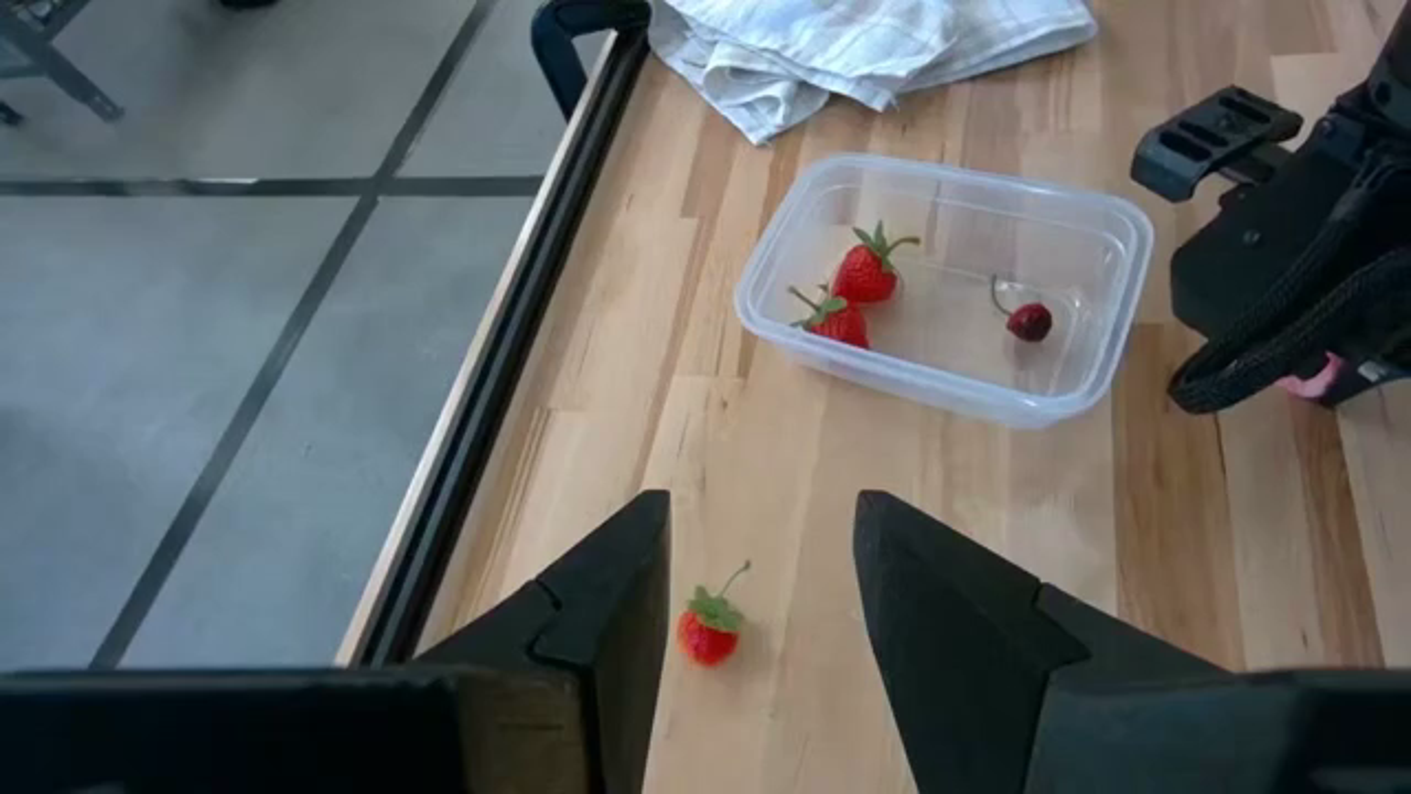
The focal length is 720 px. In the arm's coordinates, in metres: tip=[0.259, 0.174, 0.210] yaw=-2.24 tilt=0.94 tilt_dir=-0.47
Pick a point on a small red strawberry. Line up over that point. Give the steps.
Small red strawberry: at (708, 627)
Where the gripper would land: (879, 730)
Error right in the picture ~ -0.068 m
Error up in the picture ~ 0.042 m
Picture right, in the arm's axes = (cos(yaw), sin(yaw)) = (cos(-2.24), sin(-2.24)) = (-0.620, -0.784)
Picture up, in the arm's axes = (-sin(yaw), cos(yaw)) = (0.784, -0.620)
Move = error right * picture right + error up * picture up = -0.068 * (-0.620, -0.784) + 0.042 * (0.784, -0.620) = (0.075, 0.027) m
New position = tip + move = (0.259, 0.174) + (0.075, 0.027) = (0.334, 0.201) m
Length of the move = sqrt(0.075**2 + 0.027**2) = 0.080 m
Lined up to begin with (within 0.02 m)? 0.080 >= 0.02, so no
